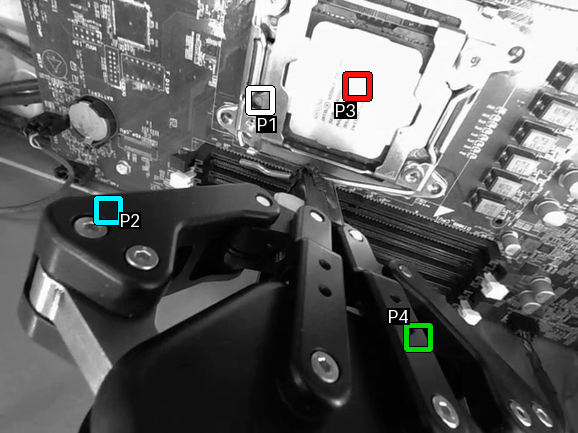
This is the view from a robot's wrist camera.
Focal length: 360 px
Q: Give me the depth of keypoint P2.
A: ~3 inches.
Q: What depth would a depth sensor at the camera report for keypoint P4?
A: ~3 inches.
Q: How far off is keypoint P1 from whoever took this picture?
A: ~6 inches.
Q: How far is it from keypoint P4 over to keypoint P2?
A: ~3 inches.
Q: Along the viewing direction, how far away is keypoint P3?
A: ~5 inches.
